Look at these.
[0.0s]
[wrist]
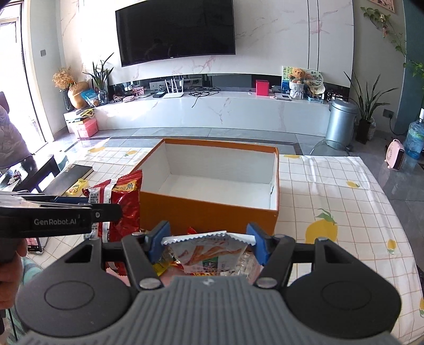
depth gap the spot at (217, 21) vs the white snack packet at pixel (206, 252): 1.2 meters
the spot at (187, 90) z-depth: 1.8 meters
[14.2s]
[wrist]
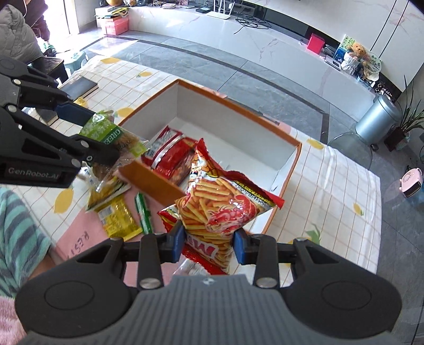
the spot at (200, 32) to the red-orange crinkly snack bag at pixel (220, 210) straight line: 1.8 meters
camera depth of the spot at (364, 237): 0.4 meters
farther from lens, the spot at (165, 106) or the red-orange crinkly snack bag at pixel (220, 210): The spot at (165, 106)
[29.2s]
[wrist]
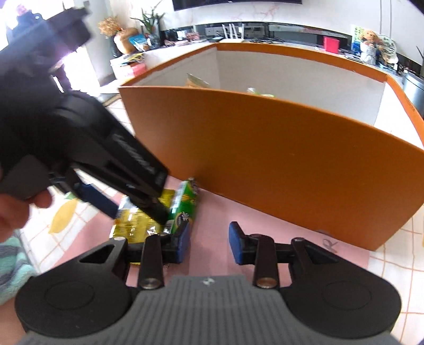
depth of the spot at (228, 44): 0.3 meters
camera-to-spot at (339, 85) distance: 0.2 meters
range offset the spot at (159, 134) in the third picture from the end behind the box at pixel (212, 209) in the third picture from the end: 1.5 meters
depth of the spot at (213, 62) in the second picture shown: 1.3 meters
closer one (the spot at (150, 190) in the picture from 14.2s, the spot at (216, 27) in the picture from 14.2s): The spot at (150, 190) in the picture from 14.2s
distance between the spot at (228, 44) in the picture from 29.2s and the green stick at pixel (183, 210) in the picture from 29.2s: 0.3 meters
